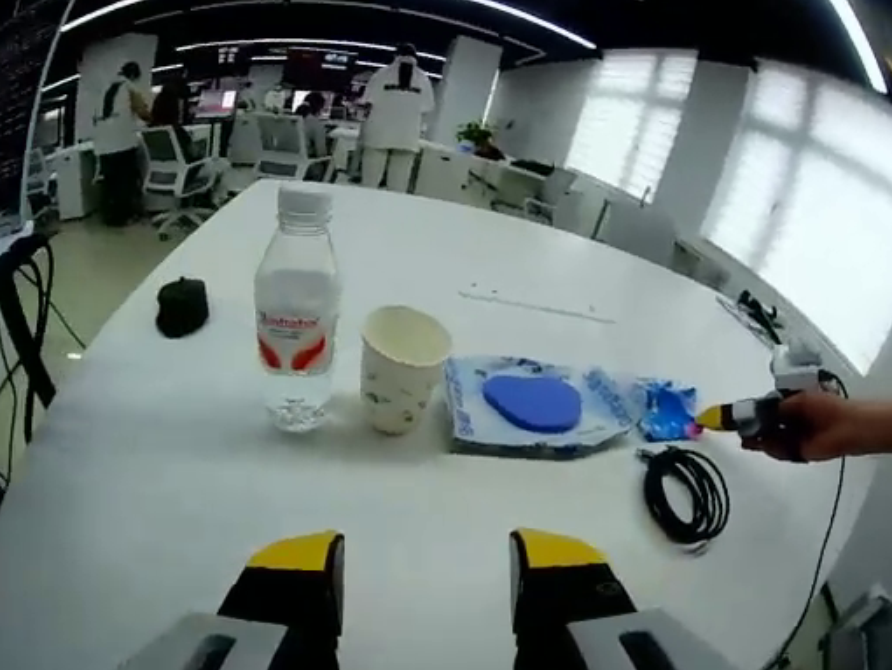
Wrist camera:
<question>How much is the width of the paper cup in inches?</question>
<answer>2.3 in</answer>
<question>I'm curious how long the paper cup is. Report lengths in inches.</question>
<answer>3.9 in</answer>
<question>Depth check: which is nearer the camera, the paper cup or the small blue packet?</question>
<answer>The paper cup</answer>
